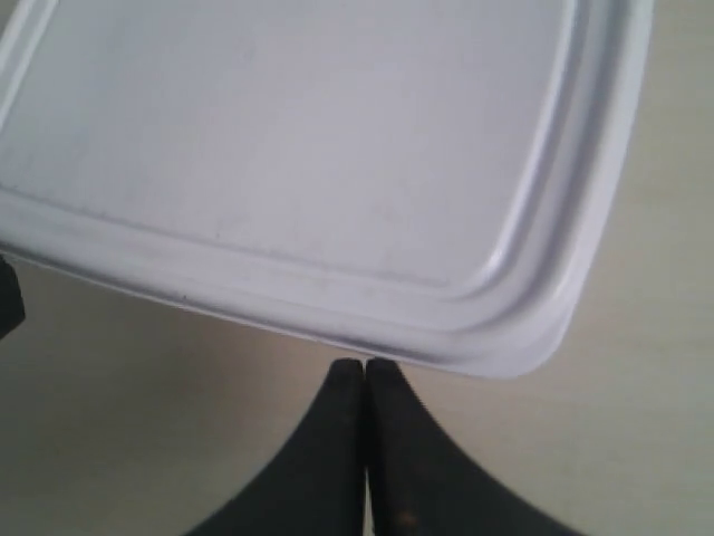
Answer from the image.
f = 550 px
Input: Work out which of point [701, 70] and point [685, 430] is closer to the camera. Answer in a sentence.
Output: Between point [701, 70] and point [685, 430], the one more in the foreground is point [685, 430].
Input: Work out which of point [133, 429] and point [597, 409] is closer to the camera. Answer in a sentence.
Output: Between point [133, 429] and point [597, 409], the one more in the foreground is point [597, 409].
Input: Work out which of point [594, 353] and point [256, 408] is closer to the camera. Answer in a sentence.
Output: Between point [594, 353] and point [256, 408], the one more in the foreground is point [594, 353].
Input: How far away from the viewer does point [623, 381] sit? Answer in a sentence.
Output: The z-distance from the camera to point [623, 381] is 155 mm.
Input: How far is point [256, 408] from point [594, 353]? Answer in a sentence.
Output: The distance from point [256, 408] to point [594, 353] is 109 mm.
